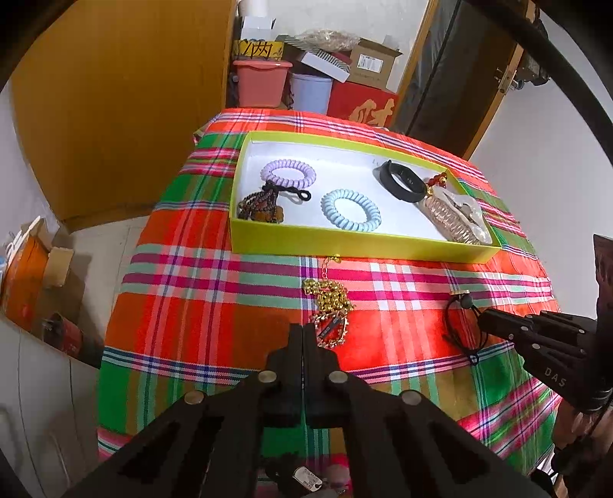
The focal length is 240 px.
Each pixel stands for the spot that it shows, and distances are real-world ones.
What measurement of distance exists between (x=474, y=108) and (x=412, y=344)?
208.4cm

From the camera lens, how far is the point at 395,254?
186mm

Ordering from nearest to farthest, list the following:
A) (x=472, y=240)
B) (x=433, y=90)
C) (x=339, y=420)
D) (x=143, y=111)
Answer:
(x=339, y=420) → (x=472, y=240) → (x=143, y=111) → (x=433, y=90)

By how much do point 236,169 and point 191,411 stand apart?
17.3 centimetres

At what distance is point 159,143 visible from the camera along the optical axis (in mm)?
550

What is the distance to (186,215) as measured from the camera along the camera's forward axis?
0.18m

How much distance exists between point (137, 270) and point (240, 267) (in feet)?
0.27

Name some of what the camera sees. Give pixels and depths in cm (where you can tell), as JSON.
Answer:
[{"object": "wooden door", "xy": [114, 95]}, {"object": "gold bead necklace", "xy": [329, 302]}, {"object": "yellow box", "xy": [345, 249], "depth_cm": 17.5}, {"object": "pink tub", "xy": [263, 82], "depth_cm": 66.9}]

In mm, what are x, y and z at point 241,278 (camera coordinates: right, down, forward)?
(-43, 7, 159)

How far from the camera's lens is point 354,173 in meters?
0.26

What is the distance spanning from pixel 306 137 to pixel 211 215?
14.3 cm

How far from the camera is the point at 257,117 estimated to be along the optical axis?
12.82 inches

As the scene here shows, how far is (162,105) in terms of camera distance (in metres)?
0.46

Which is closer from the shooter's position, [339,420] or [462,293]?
[339,420]

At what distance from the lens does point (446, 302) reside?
0.18 meters

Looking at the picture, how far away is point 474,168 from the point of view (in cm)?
41.4

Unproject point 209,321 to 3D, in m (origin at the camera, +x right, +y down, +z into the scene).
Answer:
(-0.060, 0.034, 0.138)

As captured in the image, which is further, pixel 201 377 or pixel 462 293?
pixel 462 293
